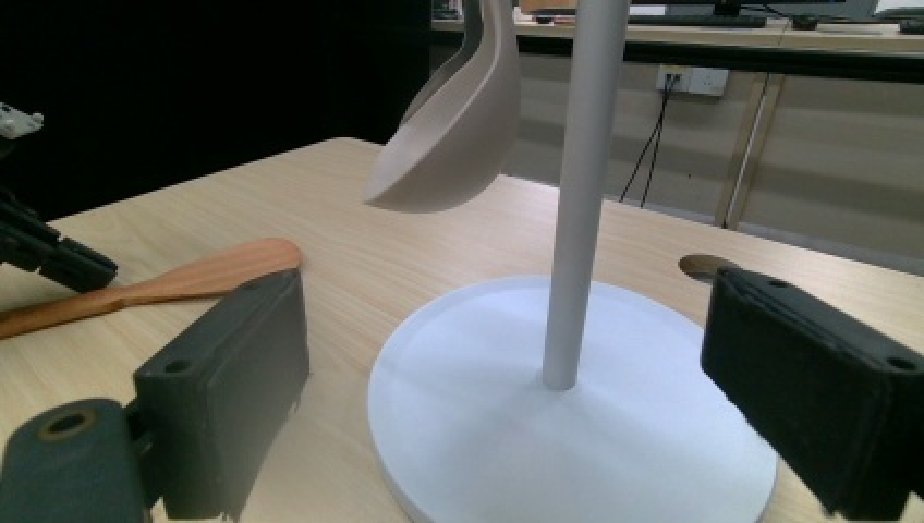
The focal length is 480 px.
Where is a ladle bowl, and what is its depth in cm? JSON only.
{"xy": [458, 131], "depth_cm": 13.7}
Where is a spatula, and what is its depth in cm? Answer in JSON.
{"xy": [164, 286], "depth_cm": 35.8}
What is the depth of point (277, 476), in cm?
21.9
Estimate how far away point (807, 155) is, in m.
1.203
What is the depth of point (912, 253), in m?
1.164
